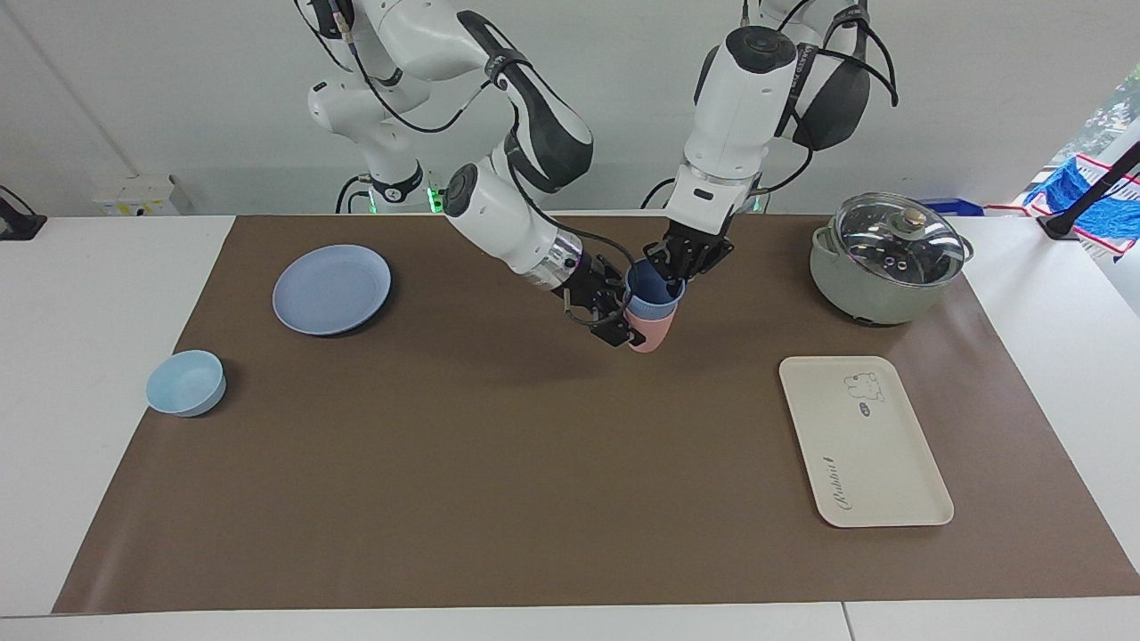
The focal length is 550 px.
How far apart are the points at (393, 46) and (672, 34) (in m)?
1.076
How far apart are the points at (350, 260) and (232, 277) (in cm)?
23.6
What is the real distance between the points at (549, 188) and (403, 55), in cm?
26.3
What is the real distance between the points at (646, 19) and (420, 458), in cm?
129.9
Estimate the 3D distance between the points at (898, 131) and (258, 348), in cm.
200.4
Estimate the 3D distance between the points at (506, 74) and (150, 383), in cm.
80.4
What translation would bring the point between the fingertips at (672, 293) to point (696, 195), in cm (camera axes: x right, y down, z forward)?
-1.2, -9.7, -19.9
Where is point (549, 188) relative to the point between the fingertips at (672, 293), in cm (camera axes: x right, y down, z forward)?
-17.7, -13.1, -9.1
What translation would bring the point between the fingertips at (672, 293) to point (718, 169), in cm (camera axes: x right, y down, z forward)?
1.0, -12.3, -20.7
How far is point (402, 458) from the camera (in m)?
0.907
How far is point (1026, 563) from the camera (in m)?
0.832
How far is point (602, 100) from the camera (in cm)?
170.8
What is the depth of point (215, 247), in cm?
116.8
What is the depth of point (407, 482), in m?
0.882
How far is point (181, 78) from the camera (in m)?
1.595
